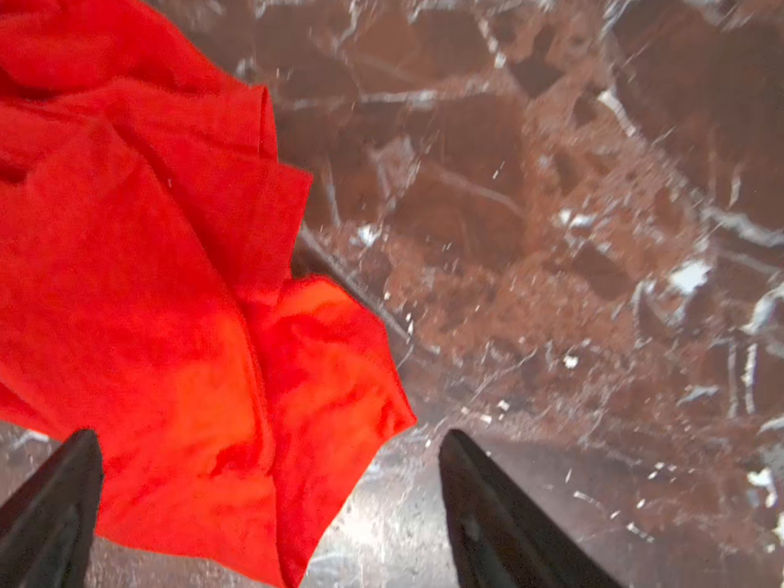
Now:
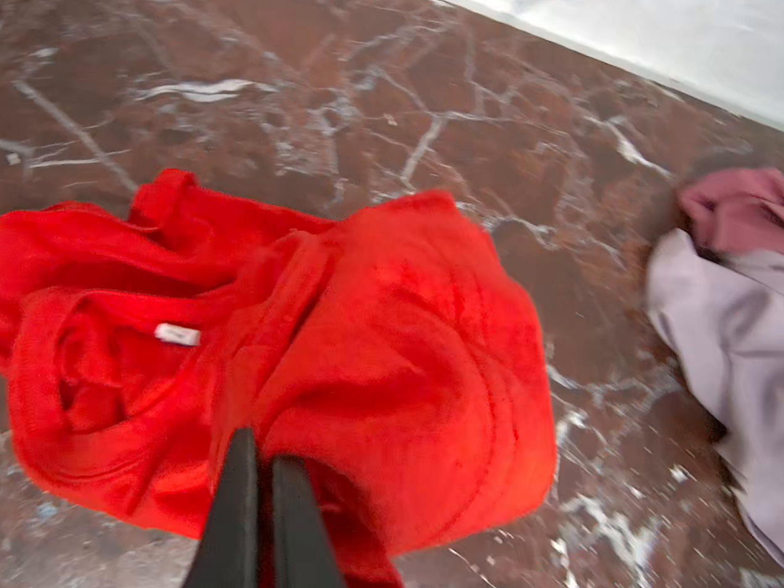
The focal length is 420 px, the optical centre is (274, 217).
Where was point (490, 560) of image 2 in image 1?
[642, 504]
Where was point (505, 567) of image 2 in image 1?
[666, 512]
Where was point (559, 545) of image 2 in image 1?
[760, 477]
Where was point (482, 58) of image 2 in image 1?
out of view
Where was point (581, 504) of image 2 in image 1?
out of view
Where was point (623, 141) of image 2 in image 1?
out of view
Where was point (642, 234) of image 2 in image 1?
out of view
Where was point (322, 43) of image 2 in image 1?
out of view
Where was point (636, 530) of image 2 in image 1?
out of view
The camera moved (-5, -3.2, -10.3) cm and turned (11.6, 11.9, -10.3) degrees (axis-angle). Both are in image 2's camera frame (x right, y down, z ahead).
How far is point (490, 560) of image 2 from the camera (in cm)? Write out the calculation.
Match in image 1: (642, 504)
Lens distortion: small, but non-square pixels can throw off triangulation
Depth ~ 31.6 cm
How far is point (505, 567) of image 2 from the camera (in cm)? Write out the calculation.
Match in image 1: (666, 512)
Lens distortion: small, but non-square pixels can throw off triangulation
Depth ~ 31.7 cm
